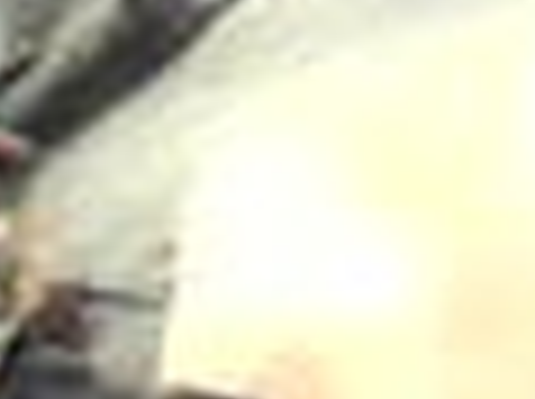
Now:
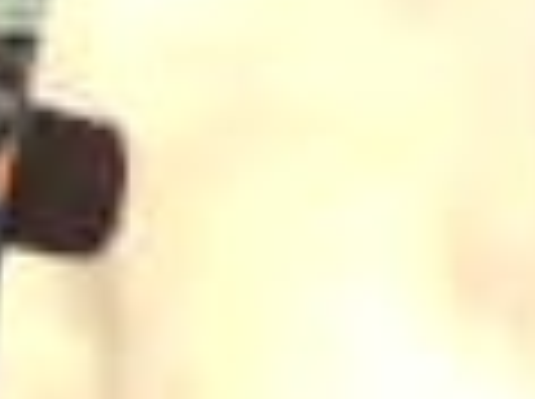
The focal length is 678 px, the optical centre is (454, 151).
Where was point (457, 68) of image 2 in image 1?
[520, 376]
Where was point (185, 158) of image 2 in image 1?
out of view
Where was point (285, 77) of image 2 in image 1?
[399, 377]
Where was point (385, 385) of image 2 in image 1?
out of view
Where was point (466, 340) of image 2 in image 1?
out of view
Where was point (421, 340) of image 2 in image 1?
out of view
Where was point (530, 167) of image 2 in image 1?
out of view
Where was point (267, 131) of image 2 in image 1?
out of view
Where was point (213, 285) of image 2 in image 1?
out of view
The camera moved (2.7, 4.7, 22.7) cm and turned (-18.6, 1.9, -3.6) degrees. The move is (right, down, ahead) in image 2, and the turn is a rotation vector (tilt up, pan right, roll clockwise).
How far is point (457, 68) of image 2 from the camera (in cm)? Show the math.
Match in image 1: (520, 376)
Lens distortion: too large to triangulate
Estimated depth ≈ 34.5 cm
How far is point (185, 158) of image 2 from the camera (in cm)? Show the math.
Match in image 1: out of view, so can't triangulate
Estimated depth ≈ 46.6 cm
